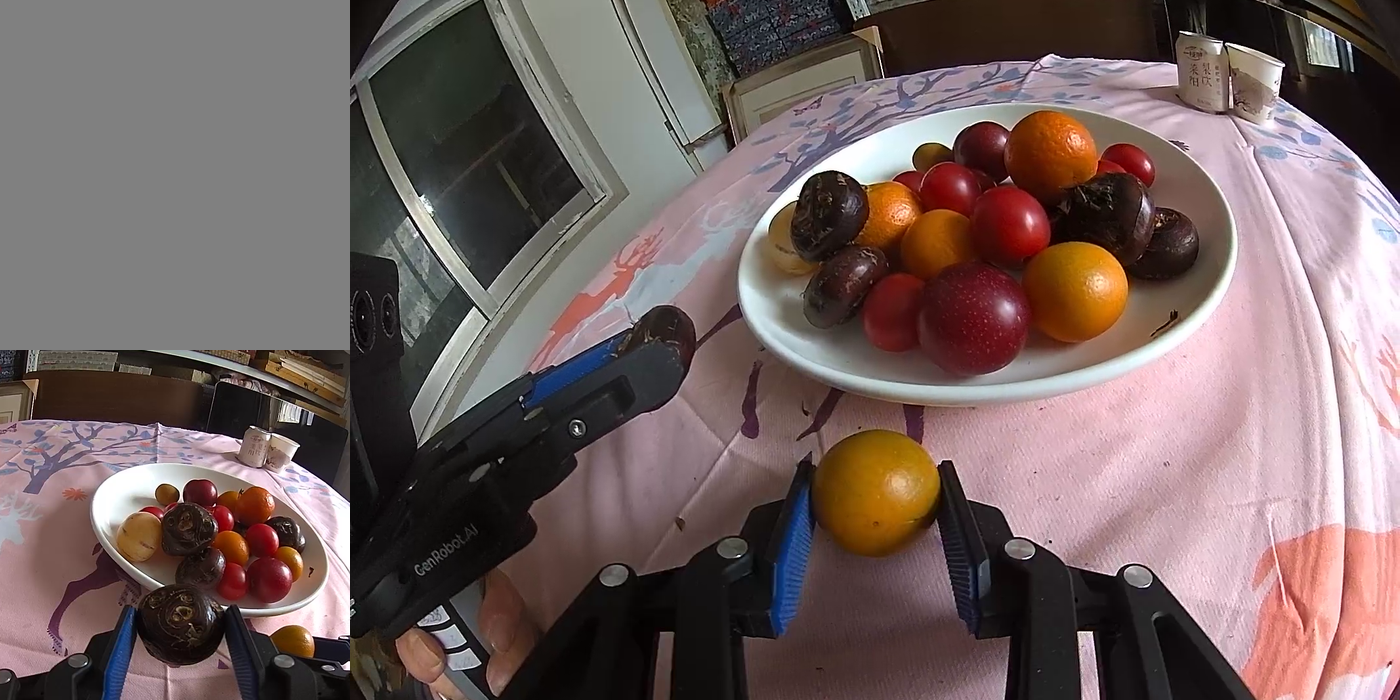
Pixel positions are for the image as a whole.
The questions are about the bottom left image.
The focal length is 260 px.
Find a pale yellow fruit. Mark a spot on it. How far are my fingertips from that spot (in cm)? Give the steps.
Where the fingertips would meet: at (179, 615), depth ≈ 13.1 cm
Pale yellow fruit: at (138, 536), depth ≈ 19.8 cm
Forward = object depth − fingertip depth = 19.8 − 13.1 = 6.7 cm
Right of the fingertips ≈ -3.2 cm
Down from the fingertips ≈ -4.3 cm
Distance = √(forward² + right² + down²) = √(6.7² + (-3.2)² + (-4.3)²) = 8.6 cm
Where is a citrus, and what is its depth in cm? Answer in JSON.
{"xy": [294, 641], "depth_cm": 15.2}
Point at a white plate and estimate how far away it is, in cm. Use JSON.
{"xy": [116, 490], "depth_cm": 27.8}
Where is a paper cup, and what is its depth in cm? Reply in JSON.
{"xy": [281, 452], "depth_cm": 55.1}
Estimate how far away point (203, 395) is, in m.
1.138
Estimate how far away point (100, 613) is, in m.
0.183
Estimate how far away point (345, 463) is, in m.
1.433
